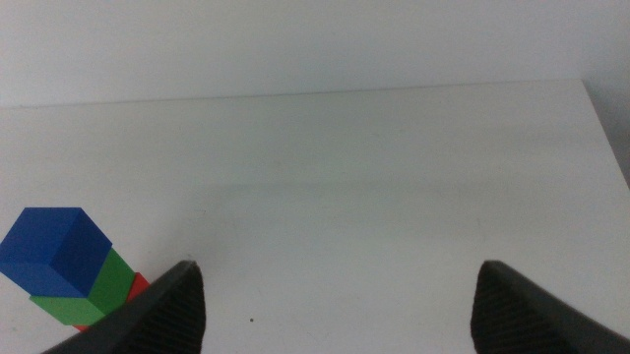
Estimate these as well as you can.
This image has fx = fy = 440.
- Side of the green cube @ (73,310) with respect to the end effector: left or right?
- Left, judging by the image.
- Which way is the small matte deep-blue cube @ (55,246) from the fingertips, left or right, and how far? Answer in millimetres.
- 191 mm to the left to line up with the small matte deep-blue cube @ (55,246).
- Quick one: depth of the small matte deep-blue cube @ (55,246)? Answer in millimetres.
- Roughly 319 mm from the viewpoint.
- Is the green cube @ (73,310) beyond where the jaws end up after a 500 mm advance along their pointing direction?
- No.
